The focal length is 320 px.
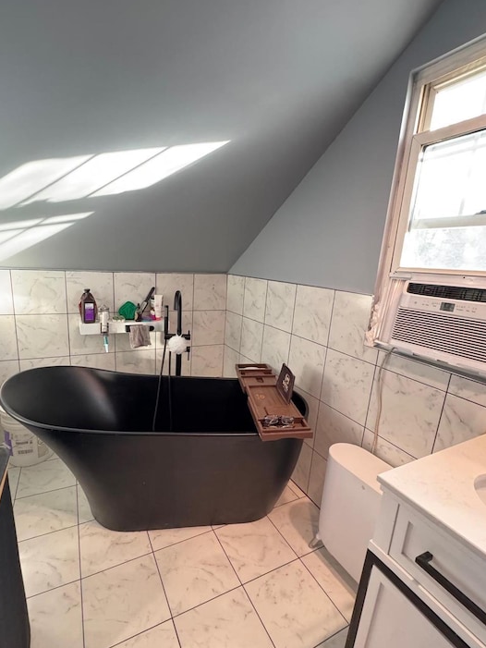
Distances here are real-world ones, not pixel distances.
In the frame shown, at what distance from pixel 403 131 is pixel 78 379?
2227 mm

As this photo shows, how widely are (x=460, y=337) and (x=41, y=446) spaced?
2534mm

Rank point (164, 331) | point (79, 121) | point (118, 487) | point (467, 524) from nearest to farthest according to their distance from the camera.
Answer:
point (467, 524) → point (79, 121) → point (118, 487) → point (164, 331)

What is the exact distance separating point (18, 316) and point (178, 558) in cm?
188

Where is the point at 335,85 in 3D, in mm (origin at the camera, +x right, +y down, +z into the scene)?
(391, -1013, 1421)

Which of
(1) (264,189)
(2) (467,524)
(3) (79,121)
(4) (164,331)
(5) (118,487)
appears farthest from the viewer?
(4) (164,331)

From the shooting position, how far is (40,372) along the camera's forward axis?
1.93 m

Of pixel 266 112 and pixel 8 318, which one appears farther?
pixel 8 318

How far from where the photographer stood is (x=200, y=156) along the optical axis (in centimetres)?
160

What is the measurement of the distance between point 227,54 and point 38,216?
1312mm

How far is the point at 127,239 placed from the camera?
85.5 inches

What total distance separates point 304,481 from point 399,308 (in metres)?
1.30

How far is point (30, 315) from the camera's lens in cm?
224

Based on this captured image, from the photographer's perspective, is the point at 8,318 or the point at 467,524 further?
the point at 8,318

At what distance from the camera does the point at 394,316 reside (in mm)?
1473

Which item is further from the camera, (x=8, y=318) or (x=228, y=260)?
(x=228, y=260)

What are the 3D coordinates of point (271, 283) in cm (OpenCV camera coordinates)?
(19, -28, 229)

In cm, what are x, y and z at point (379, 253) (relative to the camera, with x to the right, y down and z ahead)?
(63, -32, 155)

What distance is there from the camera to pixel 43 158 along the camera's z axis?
1.38 m

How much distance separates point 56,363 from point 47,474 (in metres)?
0.79

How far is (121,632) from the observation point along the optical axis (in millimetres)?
1236

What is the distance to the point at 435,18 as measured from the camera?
1263 mm

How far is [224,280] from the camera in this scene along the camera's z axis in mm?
2854
